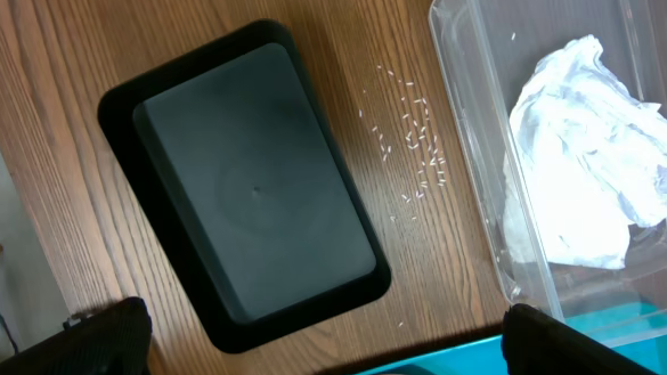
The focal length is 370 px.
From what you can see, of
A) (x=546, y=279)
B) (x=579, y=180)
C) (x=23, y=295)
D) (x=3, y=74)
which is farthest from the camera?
(x=23, y=295)

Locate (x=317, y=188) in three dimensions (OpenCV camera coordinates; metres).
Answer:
(-0.016, 0.001, 0.371)

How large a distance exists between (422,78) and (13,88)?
1.323 feet

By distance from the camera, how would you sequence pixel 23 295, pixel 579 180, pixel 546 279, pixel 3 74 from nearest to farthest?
pixel 546 279, pixel 579 180, pixel 3 74, pixel 23 295

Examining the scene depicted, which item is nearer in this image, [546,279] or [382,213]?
[546,279]

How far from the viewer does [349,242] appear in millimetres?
379

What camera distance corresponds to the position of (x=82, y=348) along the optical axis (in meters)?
0.07

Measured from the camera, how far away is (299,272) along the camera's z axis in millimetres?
385

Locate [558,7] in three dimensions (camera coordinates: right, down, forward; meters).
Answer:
(0.207, -0.166, 0.342)

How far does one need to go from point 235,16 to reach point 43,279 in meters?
1.40

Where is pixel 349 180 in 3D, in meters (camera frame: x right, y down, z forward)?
(0.016, -0.007, 0.369)

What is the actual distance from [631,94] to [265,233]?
377mm

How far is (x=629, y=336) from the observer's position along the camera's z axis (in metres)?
0.30

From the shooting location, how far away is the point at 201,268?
38.1cm

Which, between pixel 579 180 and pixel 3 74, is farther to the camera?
pixel 3 74

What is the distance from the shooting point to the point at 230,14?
34.8 centimetres

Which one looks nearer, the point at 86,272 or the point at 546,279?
the point at 546,279

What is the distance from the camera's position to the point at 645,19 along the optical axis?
34.1cm

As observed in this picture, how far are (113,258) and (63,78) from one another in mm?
188

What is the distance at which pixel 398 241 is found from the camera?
38.1 cm

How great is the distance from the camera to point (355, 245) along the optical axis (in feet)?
1.25

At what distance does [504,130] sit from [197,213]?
293 millimetres

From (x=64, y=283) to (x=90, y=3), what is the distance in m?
0.29
